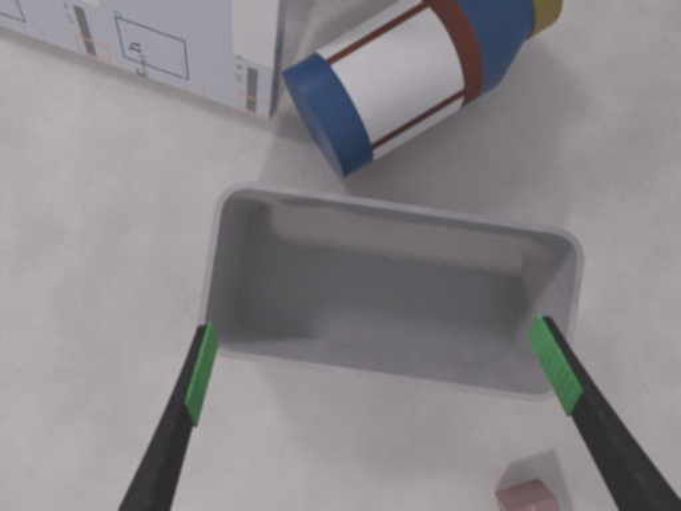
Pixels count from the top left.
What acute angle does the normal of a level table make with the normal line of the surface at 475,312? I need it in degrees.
0
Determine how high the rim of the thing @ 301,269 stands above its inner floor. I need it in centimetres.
4.7
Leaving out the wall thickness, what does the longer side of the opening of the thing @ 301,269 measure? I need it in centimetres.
13.5
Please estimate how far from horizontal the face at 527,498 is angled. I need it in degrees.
89
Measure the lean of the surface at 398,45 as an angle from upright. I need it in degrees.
84
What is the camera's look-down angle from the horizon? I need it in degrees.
89
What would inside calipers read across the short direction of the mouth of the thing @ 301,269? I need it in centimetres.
6.1
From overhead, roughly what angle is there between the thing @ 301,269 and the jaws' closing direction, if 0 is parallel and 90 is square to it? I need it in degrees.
10
